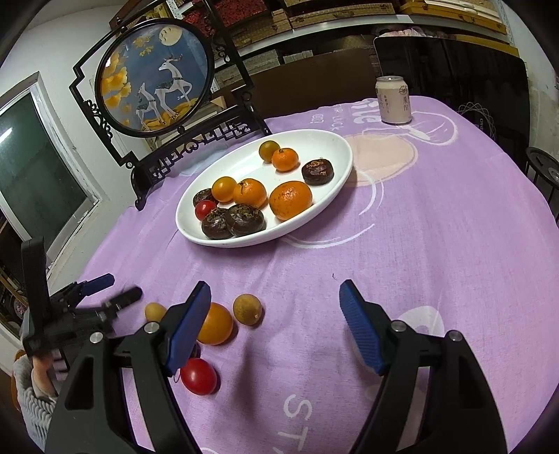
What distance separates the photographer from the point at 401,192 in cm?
20.5

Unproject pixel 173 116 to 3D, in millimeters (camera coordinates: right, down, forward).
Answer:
(-248, -267, 420)

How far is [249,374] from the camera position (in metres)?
0.14

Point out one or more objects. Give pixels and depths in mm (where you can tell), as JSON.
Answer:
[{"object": "small yellow fruit", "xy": [155, 311]}, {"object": "yellow-green kumquat", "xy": [246, 309], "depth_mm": 159}, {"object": "red cherry tomato", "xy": [199, 375], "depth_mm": 123}, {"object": "grey sleeve", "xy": [36, 414]}, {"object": "white oval plate", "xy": [245, 164], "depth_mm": 369}, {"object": "pale drink can", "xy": [393, 100], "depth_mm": 291}]

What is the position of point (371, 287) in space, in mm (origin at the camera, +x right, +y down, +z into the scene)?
(74, 46, 152)

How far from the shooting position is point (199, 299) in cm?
10.2

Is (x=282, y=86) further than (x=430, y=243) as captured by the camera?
Yes

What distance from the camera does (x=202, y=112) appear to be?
109.3 centimetres

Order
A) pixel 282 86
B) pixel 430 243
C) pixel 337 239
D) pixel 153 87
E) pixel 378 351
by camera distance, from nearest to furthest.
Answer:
pixel 378 351 < pixel 430 243 < pixel 337 239 < pixel 153 87 < pixel 282 86

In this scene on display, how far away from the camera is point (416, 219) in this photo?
17.4cm

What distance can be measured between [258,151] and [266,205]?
0.13m

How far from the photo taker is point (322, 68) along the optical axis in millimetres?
818

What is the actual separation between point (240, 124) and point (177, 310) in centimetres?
49.4

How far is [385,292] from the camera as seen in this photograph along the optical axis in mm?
144

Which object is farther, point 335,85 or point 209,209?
point 335,85

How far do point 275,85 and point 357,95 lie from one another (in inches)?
16.79

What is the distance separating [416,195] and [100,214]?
1.51 metres

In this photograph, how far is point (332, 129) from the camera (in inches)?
15.10
